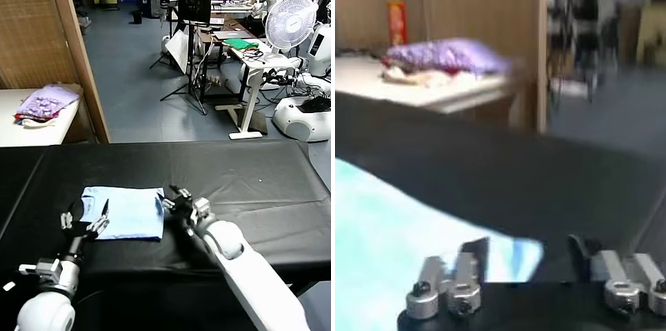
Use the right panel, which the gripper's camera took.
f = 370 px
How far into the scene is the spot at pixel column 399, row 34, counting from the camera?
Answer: I'd say 141.1 cm.
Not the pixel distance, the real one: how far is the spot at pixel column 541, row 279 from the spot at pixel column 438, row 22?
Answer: The distance is about 143.6 cm.
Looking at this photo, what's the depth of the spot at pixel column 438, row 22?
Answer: The depth is 149.7 cm.
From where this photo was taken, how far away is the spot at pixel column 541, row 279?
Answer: 25.1 cm.
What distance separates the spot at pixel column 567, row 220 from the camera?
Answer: Close to 31.3 cm.
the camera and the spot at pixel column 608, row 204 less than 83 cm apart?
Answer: Yes.
